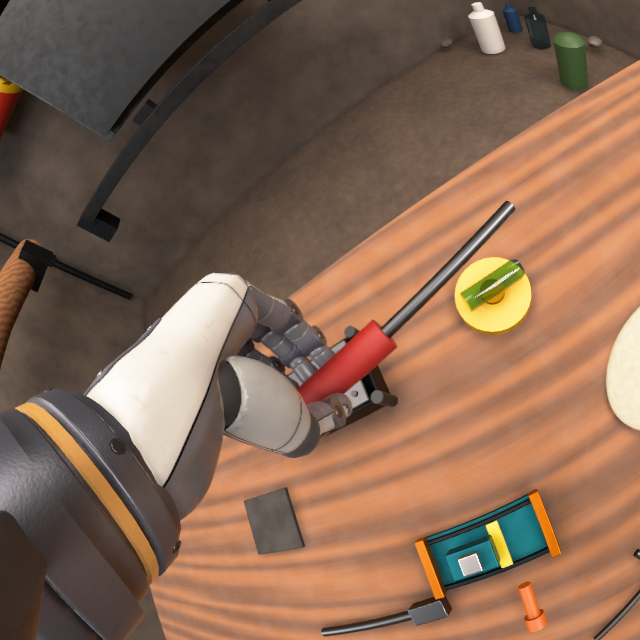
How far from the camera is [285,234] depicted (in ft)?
6.425

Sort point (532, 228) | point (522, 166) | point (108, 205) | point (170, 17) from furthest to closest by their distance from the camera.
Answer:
1. point (108, 205)
2. point (170, 17)
3. point (522, 166)
4. point (532, 228)

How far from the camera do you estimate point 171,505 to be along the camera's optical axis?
6.2 centimetres

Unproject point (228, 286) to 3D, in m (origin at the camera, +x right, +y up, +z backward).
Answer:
(-0.037, 0.014, -0.124)

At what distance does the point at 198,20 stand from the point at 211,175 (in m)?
1.446

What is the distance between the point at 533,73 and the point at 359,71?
4.082 ft

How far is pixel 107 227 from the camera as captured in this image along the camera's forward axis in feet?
4.274

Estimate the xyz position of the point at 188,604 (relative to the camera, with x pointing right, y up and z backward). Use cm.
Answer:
(-29.5, -63.9, -46.3)

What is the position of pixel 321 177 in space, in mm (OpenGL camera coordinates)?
(10, 944, -1957)

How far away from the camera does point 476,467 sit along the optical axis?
308 mm

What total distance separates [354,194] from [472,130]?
0.788 meters

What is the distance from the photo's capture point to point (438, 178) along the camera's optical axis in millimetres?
1423

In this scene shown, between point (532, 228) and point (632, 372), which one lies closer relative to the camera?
point (632, 372)

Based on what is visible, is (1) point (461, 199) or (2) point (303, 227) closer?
(1) point (461, 199)

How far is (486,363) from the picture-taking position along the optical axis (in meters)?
0.343

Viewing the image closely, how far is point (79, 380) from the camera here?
1952mm

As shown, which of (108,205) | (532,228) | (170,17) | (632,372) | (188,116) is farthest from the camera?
(108,205)

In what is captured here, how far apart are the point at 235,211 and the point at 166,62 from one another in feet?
4.927

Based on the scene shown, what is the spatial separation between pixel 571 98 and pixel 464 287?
182.4 centimetres

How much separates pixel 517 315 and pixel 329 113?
2.374 metres

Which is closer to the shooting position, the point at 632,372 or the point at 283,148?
the point at 632,372

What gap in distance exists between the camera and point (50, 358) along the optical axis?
1.806 meters

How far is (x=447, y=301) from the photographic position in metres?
0.398
